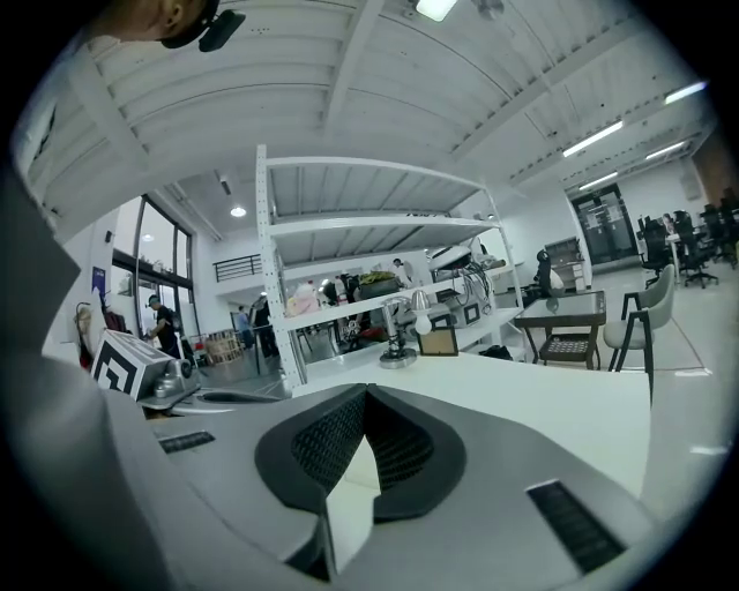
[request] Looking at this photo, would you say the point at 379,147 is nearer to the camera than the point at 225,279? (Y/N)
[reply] Y
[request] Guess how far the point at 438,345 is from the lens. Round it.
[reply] 0.6 metres
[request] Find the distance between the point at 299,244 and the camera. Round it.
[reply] 0.9 metres
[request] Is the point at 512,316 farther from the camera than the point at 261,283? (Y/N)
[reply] N
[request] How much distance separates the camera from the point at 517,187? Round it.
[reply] 2.9 metres
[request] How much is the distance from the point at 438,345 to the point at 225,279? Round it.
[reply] 6.8 metres
